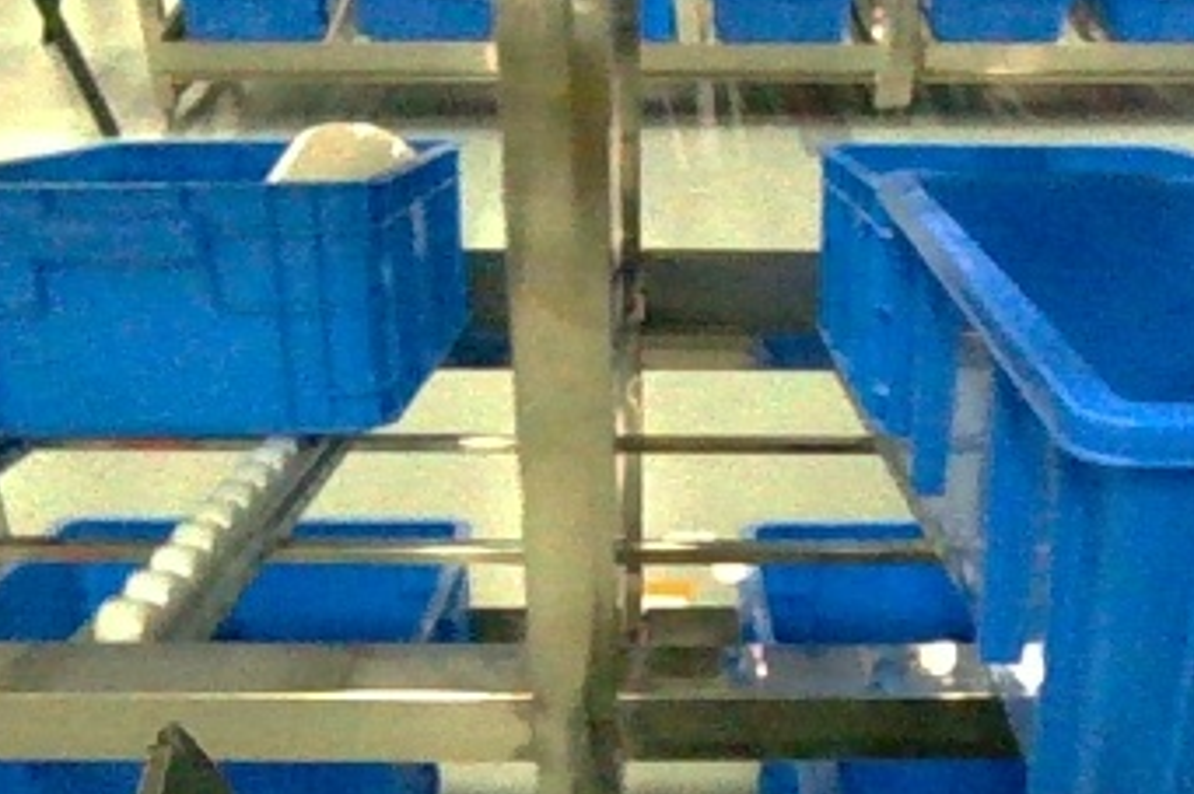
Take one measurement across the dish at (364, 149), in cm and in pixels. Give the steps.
True span ≈ 10.7 cm
Edge pixels: (284, 153), (410, 148)
Span in pixels = sqrt((410 - 284)^2 + (153 - 148)^2) = 126 px
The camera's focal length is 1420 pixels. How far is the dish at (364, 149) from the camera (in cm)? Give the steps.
Depth = focal length * true span / span in pixels = 1420 * 10.7 / 126 = 120.6 cm
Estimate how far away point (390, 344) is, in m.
0.949
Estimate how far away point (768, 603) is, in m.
1.328
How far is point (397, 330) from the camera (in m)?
0.954
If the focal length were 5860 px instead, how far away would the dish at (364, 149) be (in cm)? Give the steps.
Depth = focal length * true span / span in pixels = 5860 * 10.7 / 126 = 497.6 cm
